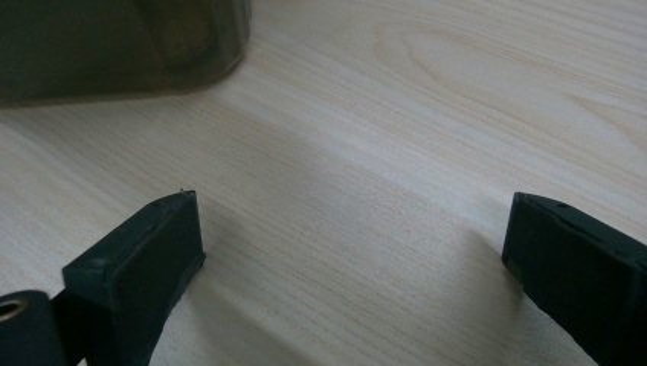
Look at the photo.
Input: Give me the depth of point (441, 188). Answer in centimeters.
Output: 11.0 centimeters.
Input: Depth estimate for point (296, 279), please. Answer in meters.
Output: 0.096 meters.
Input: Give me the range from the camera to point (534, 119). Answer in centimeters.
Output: 12.3 centimeters.
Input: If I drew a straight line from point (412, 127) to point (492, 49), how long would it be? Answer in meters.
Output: 0.056 meters.
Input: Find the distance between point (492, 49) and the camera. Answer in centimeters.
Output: 14.0 centimeters.
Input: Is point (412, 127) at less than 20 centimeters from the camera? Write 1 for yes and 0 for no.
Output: 1
